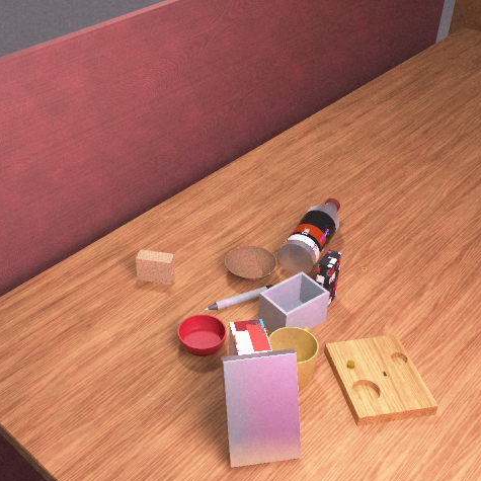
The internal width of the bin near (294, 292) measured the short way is 5.6 centimeters.
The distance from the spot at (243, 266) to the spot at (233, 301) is 10.8 centimeters.
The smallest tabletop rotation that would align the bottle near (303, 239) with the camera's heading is 25°.
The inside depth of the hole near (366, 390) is 1.3 centimeters.
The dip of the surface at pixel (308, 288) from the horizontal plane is 90°.
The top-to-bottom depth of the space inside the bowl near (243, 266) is 2.6 centimeters.
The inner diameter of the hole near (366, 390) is 4.2 centimeters.
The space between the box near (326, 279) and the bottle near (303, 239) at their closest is 3.8 centimeters.
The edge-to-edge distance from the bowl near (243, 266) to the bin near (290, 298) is 5.8 centimeters.
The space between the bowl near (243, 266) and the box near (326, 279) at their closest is 8.8 centimeters.
